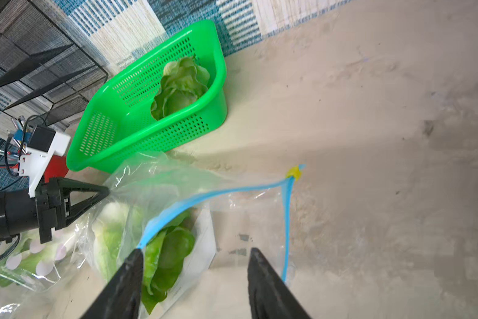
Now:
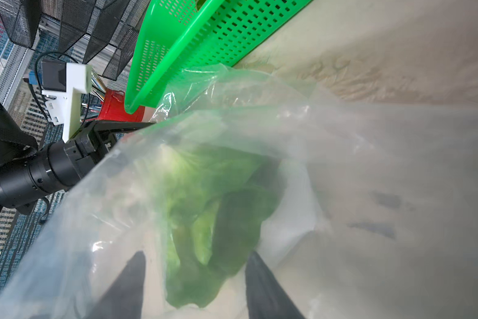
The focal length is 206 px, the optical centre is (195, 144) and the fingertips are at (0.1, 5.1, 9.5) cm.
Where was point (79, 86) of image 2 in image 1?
[60, 150]
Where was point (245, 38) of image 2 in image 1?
[176, 140]
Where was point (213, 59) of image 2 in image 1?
[155, 147]
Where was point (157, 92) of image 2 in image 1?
[105, 160]
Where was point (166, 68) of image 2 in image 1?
[122, 147]
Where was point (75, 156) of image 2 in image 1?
[43, 207]
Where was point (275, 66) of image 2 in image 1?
[194, 159]
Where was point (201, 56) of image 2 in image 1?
[147, 144]
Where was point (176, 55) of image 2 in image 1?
[132, 141]
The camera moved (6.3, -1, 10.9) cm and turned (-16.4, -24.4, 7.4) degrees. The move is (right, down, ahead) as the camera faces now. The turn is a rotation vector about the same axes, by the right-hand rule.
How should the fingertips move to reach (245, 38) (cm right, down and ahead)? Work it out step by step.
Match in image 1: (176, 140)
Lens distortion: small, but non-square pixels can throw off triangulation
Depth by eye ≈ 24.3 cm
Right of the camera ≈ 5.9 cm
Down from the camera ≈ -11.6 cm
From the fingertips = (right, down, depth) − fingertips = (5.9, -11.6, 24.3) − (0.1, 5.1, 9.5) = (5.8, -16.7, 14.8) cm
If I closed now, would that point be between the fingertips? no
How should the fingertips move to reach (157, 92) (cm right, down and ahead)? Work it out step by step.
Match in image 1: (105, 160)
Lens distortion: small
Corrected for the turn = (105, 160) rotated by (16.4, 24.4, -7.4) degrees = (196, 106)
Parallax in x = 196 − 157 = 39 px
Pixels from centre = 196 − 195 = 1 px
Depth = (focal length × move right − pixels from centre × move ahead) ÷ parallax = (206 × 6.3 − 1 × 10.9) ÷ 39 = (1297.8 − 10.9) ÷ 39 = 1286.9 ÷ 39 = 33.0 cm
Right of the camera ≈ -6.2 cm
Down from the camera ≈ -7.7 cm
From the fingertips = (right, down, depth) − fingertips = (-6.2, -7.7, 33.0) − (0.1, 5.1, 9.5) = (-6.3, -12.8, 23.5) cm
If I closed now, would that point be between the fingertips? no
